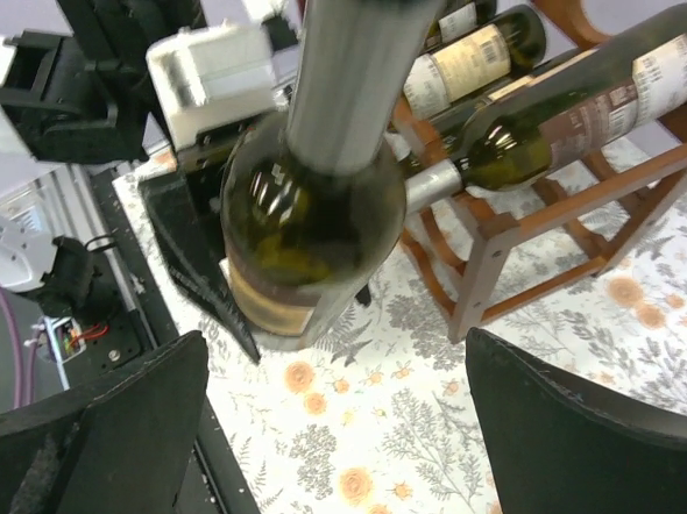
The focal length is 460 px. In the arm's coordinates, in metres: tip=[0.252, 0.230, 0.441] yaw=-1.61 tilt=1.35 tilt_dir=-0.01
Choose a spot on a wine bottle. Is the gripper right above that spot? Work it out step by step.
Wine bottle: at (313, 194)
Spot straight below the gripper: (384, 468)
Gap right in the picture ≈ -0.004 m
Gap up in the picture ≈ 0.042 m
Picture right, in the arm's axes = (cos(yaw), sin(yaw)) = (cos(-1.61), sin(-1.61)) = (-0.039, -0.999)
Picture up, in the arm's axes = (-sin(yaw), cos(yaw)) = (0.999, -0.039)
Move = gap right × picture right + gap up × picture up = -0.004 × (-0.039, -0.999) + 0.042 × (0.999, -0.039) = (0.042, 0.002) m
Goal = tip + move = (0.252, 0.230) + (0.042, 0.002) = (0.294, 0.232) m
Distance to move = √(0.042² + 0.002²) = 0.042 m
Lined up (within 0.02 m)? 0.042 ≥ 0.02, so no
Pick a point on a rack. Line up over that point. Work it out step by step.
Rack: at (496, 233)
Spot straight below the gripper: (384, 468)
Gap right in the picture ≈ 0.099 m
Gap up in the picture ≈ 0.135 m
Picture right, in the arm's axes = (cos(yaw), sin(yaw)) = (cos(-1.61), sin(-1.61)) = (-0.039, -0.999)
Picture up, in the arm's axes = (-sin(yaw), cos(yaw)) = (0.999, -0.039)
Move = gap right × picture right + gap up × picture up = 0.099 × (-0.039, -0.999) + 0.135 × (0.999, -0.039) = (0.131, -0.104) m
Goal = tip + move = (0.252, 0.230) + (0.131, -0.104) = (0.383, 0.126) m
Distance to move = √(0.131² + (-0.104)²) = 0.167 m
Lined up before the move (within 0.02 m)? 0.167 ≥ 0.02, so no
